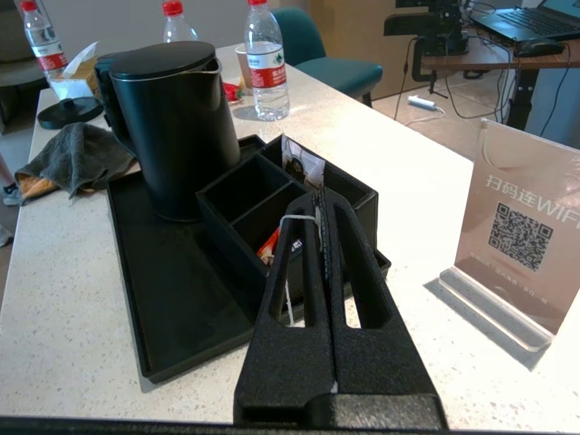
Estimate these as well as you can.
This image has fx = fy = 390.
Distance of the point at (422, 338) from the lens? Use a full sentence.

In camera coordinates, the point at (422, 338) has a depth of 33.0cm.

Calculate the distance from the point at (292, 386) to the point at (422, 338). Use a full sentence.

Taking depth into account, the point at (292, 386) and the point at (422, 338) are 29.3cm apart.

For this image, determine the depth of the point at (220, 82). Use a full sentence.

The camera sees the point at (220, 82) at a depth of 44.1cm.

From where this photo was taken, how far away is the point at (518, 281)? Use a full sentence.

The point at (518, 281) lies at roughly 32.0cm from the camera.

the point at (266, 375) vs the point at (131, 168), which is further away
Use a full sentence.

For the point at (266, 375) versus the point at (131, 168), the deeper object is the point at (131, 168).

Say the depth of the point at (292, 386). Use a full sentence.

Looking through the camera, the point at (292, 386) is about 6.8cm away.

